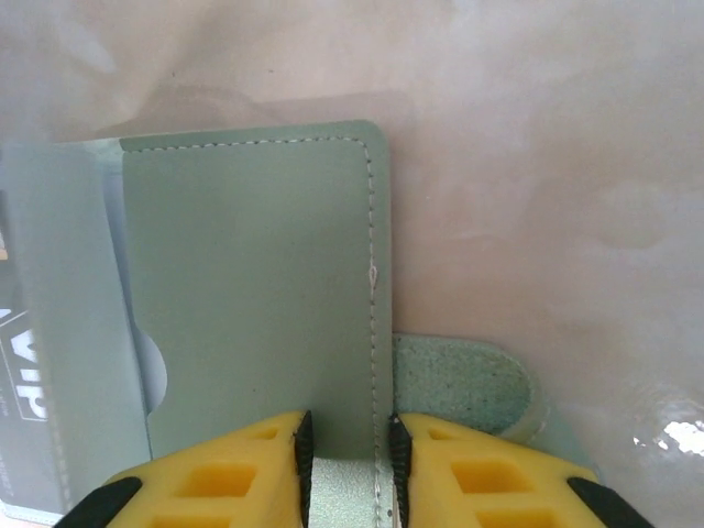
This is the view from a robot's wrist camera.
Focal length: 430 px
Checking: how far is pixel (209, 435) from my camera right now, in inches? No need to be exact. 4 in
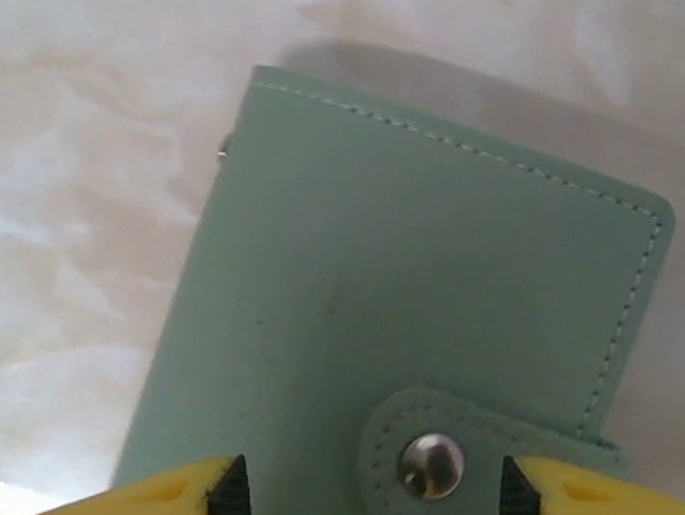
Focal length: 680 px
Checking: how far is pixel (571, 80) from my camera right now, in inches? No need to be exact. 5 in
